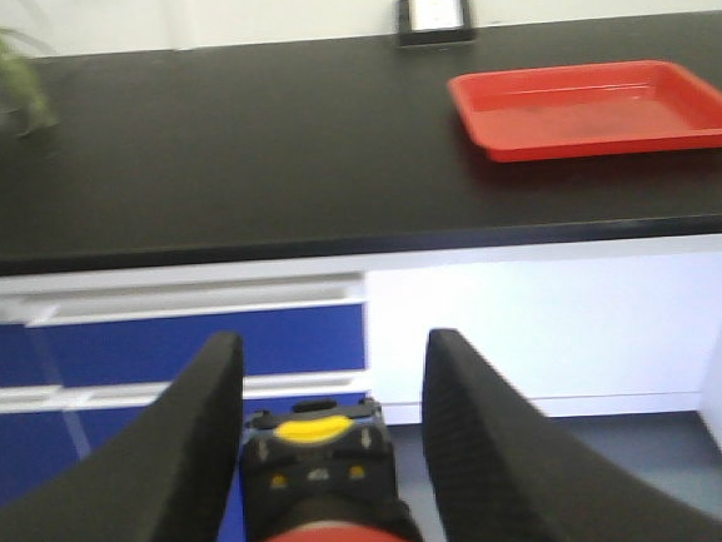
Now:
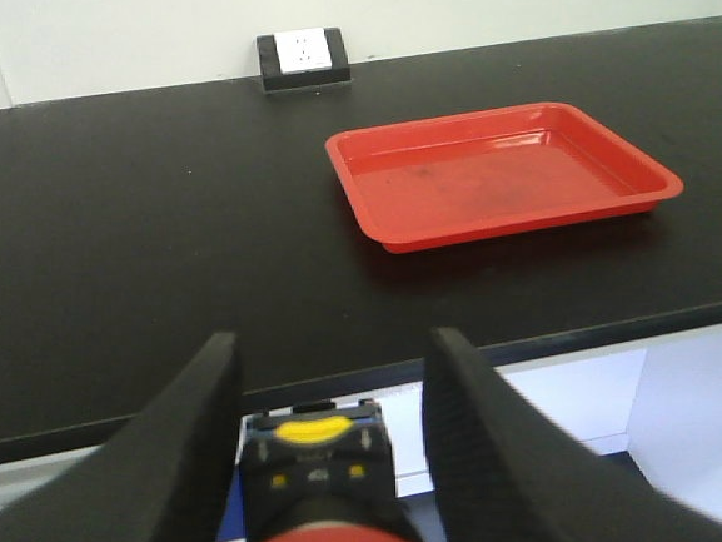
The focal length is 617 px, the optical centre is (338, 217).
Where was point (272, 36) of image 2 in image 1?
out of view
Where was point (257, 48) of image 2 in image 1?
[395, 9]
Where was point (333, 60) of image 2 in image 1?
[463, 21]
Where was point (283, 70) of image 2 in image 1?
[417, 28]
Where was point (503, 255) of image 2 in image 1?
[591, 168]
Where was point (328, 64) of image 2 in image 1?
[457, 24]
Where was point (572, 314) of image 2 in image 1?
[641, 208]
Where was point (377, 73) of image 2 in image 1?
[498, 35]
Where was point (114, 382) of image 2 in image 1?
[286, 221]
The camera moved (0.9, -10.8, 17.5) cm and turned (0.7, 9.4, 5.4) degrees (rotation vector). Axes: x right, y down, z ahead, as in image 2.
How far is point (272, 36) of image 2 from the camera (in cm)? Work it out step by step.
Same point in image 1: out of view, so can't triangulate
Depth: about 105.0 cm
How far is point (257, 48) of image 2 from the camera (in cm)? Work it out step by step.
Same point in image 1: (395, 9)
Lens distortion: small
Without the rotation = (395, 9) rotated by (-0.7, -9.4, -5.4) degrees = (274, 18)
Shift in y = 18 - 48 = -30 px
Pixels from centre = 18 - 217 = -199 px
Depth = (focal length * move down - pixels from centre * move ahead) / shift = (617 * (-10.8) - (-199) * 17.5) / (-30) = (-6663.6 - (-3482.5)) / (-30) = -3181.1 / (-30) = 106.0 cm
